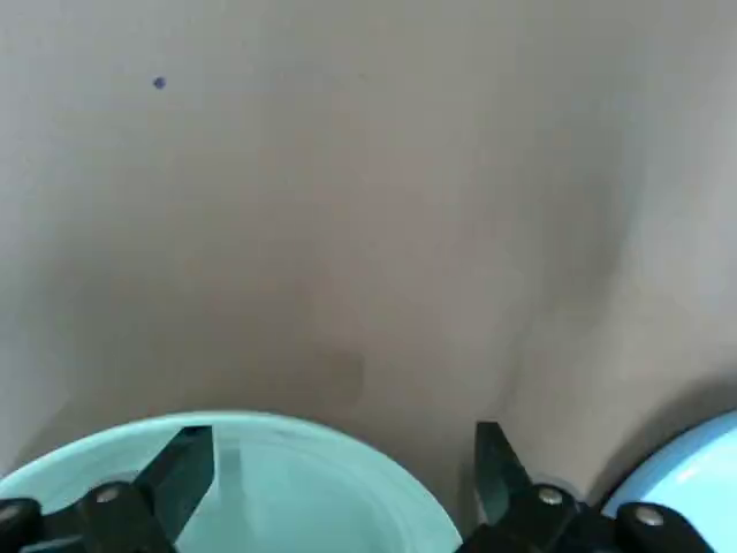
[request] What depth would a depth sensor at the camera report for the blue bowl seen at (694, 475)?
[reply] 198 millimetres
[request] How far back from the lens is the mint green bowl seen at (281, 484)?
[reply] 161 millimetres
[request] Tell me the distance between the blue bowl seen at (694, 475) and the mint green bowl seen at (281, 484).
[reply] 182 millimetres
